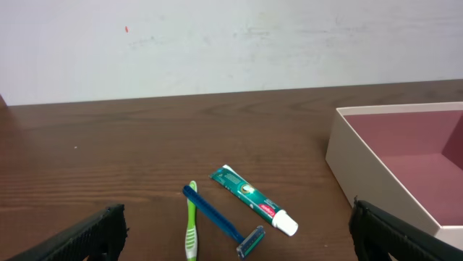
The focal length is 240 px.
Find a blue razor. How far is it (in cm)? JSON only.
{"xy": [248, 243], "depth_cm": 24.7}
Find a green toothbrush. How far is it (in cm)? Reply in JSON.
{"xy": [192, 235], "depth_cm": 25.1}
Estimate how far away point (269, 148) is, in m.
0.407
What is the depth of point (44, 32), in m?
0.515
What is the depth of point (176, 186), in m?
0.338
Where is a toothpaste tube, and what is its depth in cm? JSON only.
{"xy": [224, 176], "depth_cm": 33.2}
